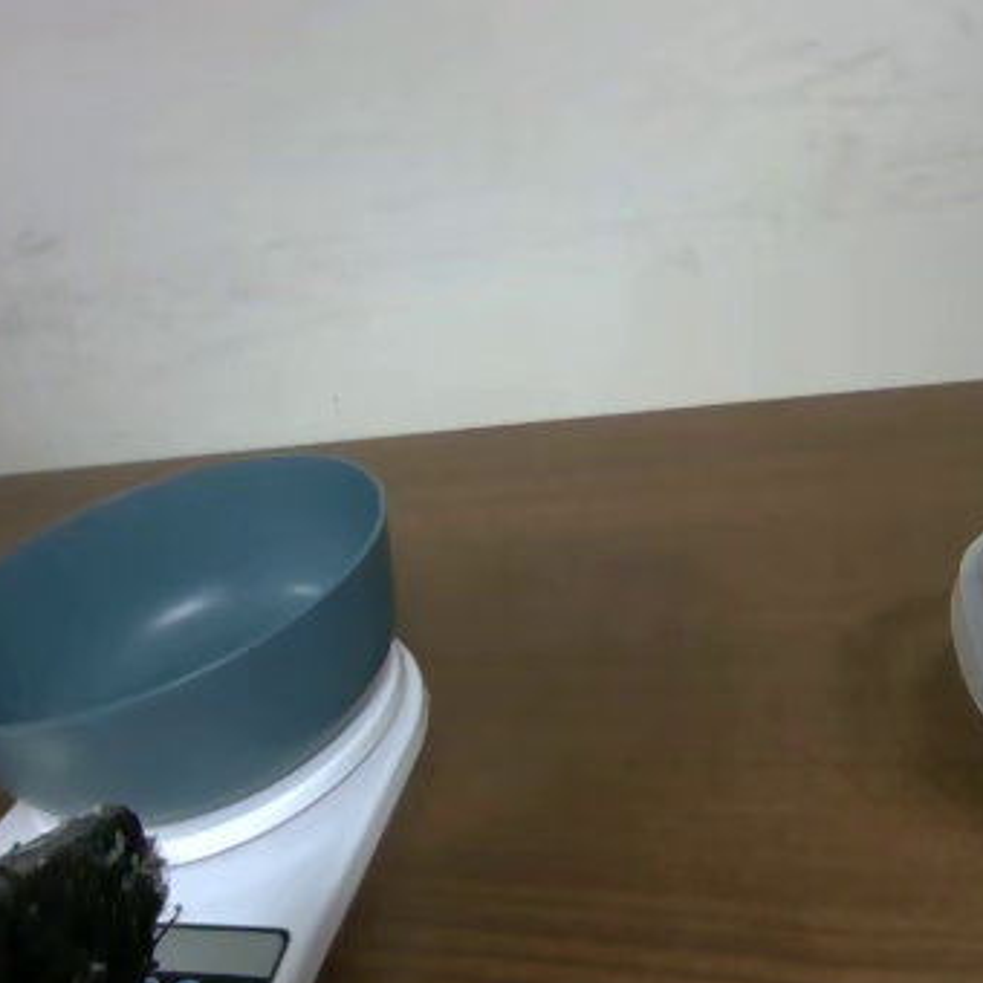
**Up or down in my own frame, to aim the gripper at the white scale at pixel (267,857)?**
Down.

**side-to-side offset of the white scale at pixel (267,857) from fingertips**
Left: 11.5 cm.

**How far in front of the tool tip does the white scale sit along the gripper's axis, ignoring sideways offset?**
16.3 cm.

